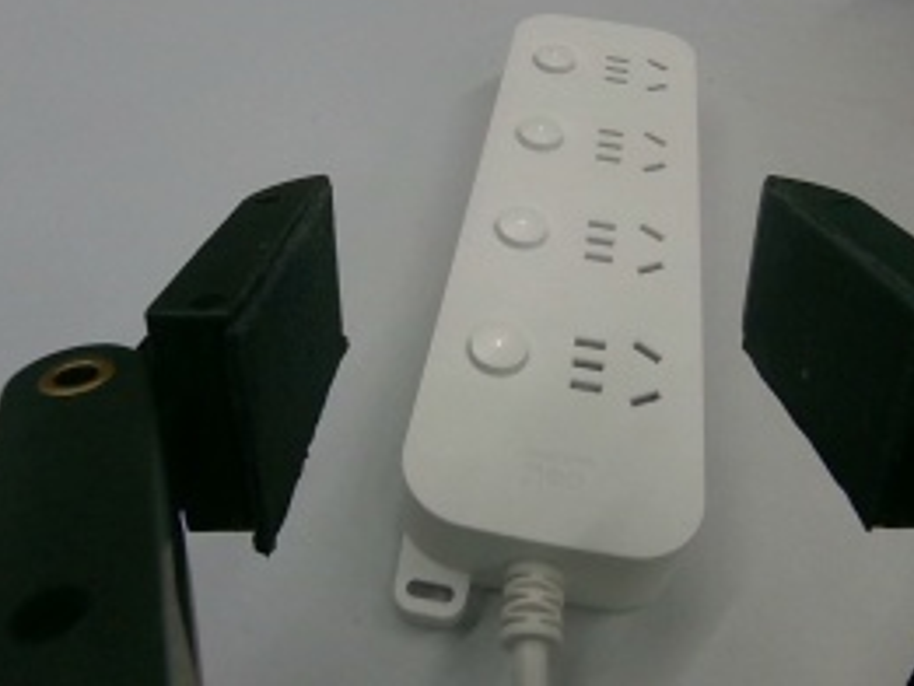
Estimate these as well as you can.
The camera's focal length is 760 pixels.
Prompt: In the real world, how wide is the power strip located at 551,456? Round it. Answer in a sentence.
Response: A grasp on the power strip located at 551,456 requires a jaw opening of about 0.07 m.

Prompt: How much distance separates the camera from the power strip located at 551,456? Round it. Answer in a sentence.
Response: The power strip located at 551,456 is at a depth of 0.17 m.

